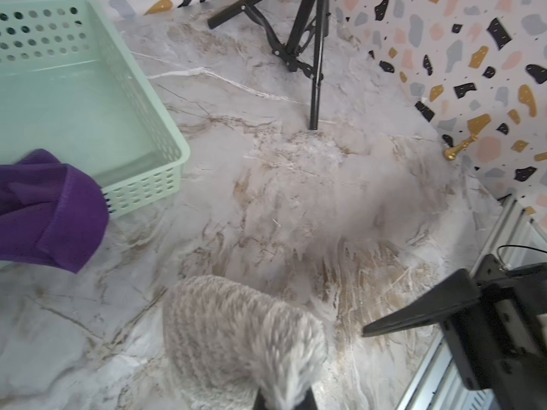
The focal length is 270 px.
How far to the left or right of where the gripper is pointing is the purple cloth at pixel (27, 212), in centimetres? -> left: 24.1
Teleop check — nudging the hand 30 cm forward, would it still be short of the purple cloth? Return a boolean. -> False
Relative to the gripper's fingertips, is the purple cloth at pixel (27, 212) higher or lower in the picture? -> Higher
